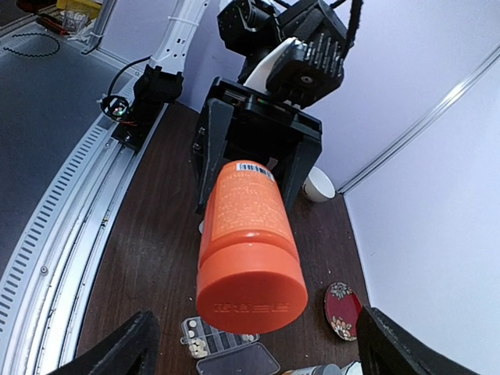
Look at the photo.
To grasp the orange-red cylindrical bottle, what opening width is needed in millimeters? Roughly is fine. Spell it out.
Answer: Forty-seven millimetres
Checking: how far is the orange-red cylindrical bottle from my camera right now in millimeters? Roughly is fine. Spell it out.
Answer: One hundred six millimetres
